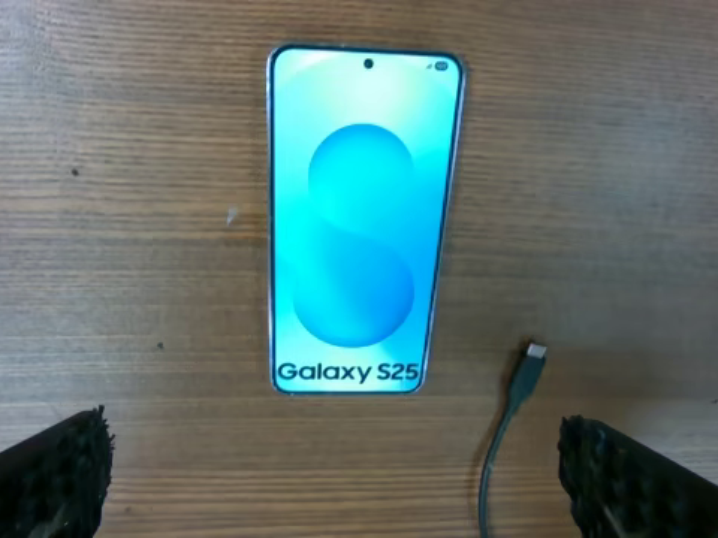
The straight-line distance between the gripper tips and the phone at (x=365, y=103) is 4.9 inches.
